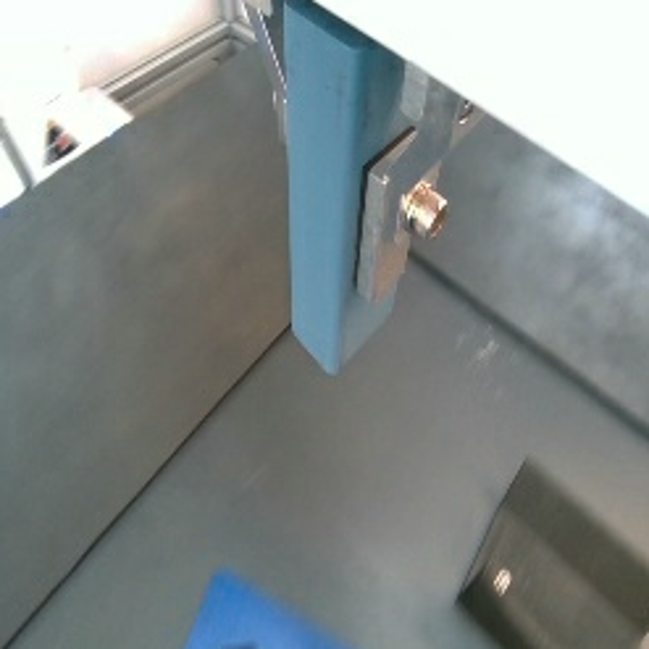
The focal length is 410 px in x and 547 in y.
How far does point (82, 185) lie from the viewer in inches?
13.42

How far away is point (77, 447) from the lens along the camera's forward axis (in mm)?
338

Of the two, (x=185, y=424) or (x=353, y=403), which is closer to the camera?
(x=185, y=424)

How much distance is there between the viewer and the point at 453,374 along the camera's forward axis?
439mm

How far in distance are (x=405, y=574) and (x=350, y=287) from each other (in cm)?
26.6

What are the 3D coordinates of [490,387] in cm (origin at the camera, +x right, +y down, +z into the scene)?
(17.3, 5.0, 43.2)

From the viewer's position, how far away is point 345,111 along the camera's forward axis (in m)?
0.107

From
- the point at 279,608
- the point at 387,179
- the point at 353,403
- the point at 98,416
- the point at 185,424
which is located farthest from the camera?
the point at 353,403

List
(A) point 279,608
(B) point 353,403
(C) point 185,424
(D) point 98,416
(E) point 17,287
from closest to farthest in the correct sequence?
(A) point 279,608, (E) point 17,287, (D) point 98,416, (C) point 185,424, (B) point 353,403

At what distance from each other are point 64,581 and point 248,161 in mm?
333

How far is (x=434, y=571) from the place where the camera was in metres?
0.347

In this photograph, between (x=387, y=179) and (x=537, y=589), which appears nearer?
(x=387, y=179)

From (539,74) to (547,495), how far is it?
1.149 feet

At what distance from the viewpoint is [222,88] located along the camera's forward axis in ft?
1.344

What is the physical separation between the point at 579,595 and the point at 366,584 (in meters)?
0.172

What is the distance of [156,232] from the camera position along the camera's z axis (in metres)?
0.375

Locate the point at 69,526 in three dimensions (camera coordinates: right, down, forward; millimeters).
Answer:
(-212, 126, 335)

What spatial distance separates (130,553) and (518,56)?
0.390m

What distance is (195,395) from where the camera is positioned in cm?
39.8

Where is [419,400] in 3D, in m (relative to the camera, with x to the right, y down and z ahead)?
(0.097, 0.059, 0.423)

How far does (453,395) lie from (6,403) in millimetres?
396

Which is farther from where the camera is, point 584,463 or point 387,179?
point 584,463

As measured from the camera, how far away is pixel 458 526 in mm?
364
